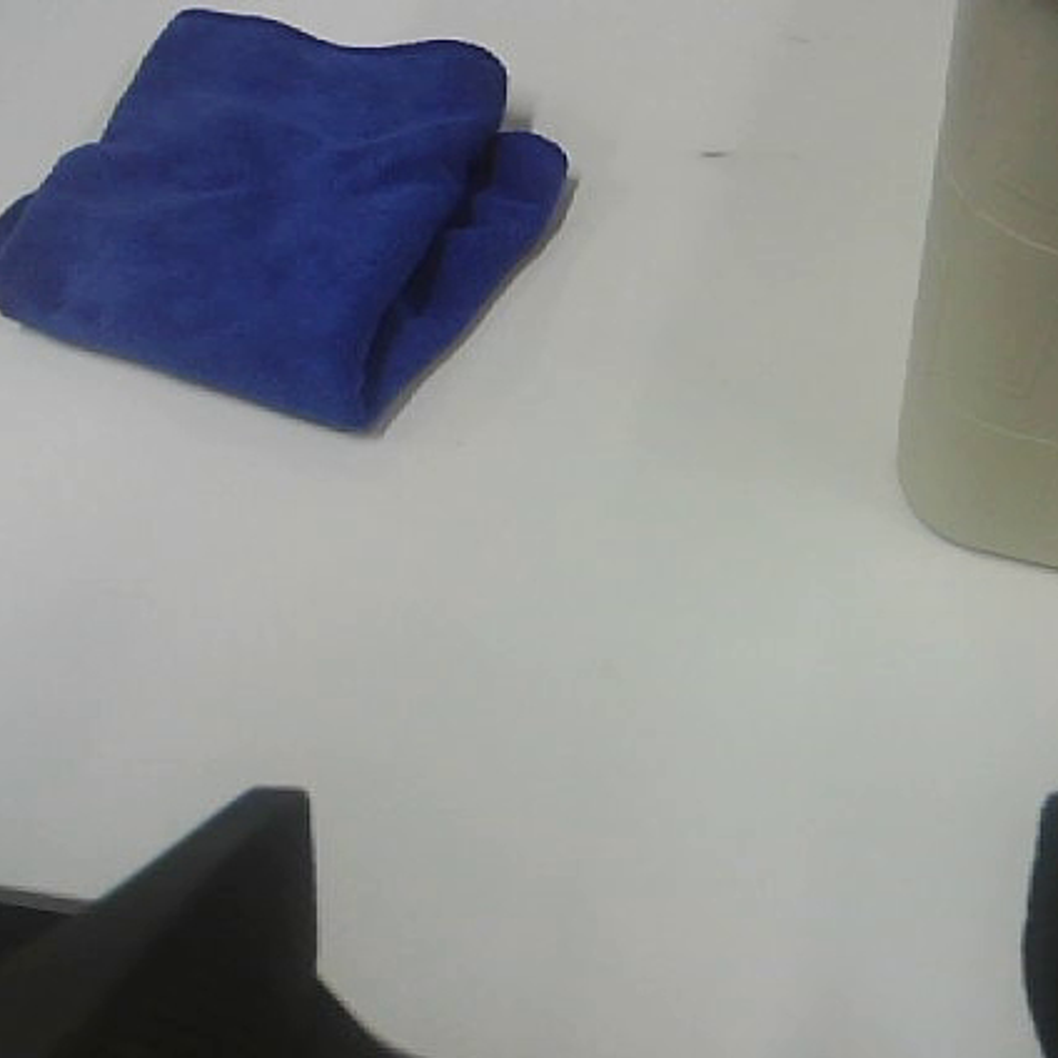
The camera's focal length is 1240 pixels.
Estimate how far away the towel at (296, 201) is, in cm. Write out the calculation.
Physical span ≈ 15.8 cm
Endpoints: (101, 138), (509, 271)
Apparent span = √((509 - 101)² + (271 - 138)²) = 429 px
Depth = focal length × physical span / apparent span = 1240 × 15.8 / 429 = 45.7 cm
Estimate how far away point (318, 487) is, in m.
0.401
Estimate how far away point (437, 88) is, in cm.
47.4
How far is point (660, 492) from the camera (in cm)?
40.2
